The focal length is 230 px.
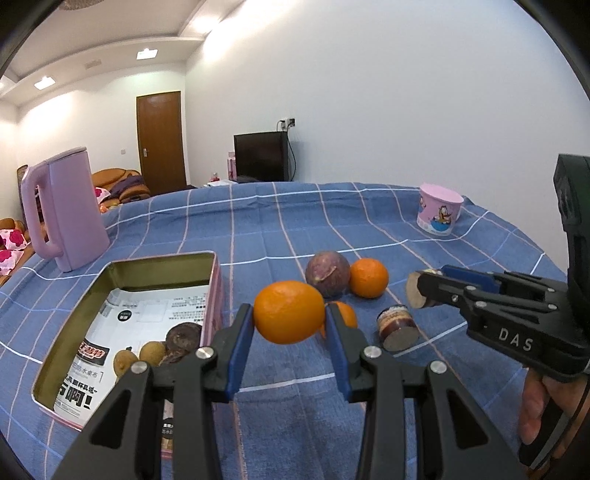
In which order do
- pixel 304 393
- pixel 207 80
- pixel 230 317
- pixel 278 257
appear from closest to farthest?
pixel 304 393, pixel 230 317, pixel 278 257, pixel 207 80

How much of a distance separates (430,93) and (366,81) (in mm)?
406

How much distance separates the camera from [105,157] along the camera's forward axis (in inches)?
105.48

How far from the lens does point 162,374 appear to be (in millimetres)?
66

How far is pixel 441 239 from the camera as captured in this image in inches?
14.49

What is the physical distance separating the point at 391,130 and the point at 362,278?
1142 mm

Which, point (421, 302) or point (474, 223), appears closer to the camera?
point (421, 302)

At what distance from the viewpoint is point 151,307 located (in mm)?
214

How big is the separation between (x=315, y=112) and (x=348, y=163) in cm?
45.5

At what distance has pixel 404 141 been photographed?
0.968m

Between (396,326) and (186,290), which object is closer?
(396,326)

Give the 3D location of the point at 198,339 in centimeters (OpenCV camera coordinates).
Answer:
(-6.9, 6.6, 15.5)

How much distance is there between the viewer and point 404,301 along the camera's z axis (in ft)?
0.737

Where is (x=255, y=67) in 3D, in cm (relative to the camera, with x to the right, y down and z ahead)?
(-32.1, -177.9, 160.6)

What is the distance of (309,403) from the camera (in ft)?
0.437

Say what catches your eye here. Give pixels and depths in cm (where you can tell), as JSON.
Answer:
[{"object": "open pink tin", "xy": [216, 292], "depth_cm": 18.9}, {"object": "lilac kettle", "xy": [65, 211]}]

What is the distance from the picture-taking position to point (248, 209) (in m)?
0.416

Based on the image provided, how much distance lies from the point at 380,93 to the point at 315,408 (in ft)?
4.506
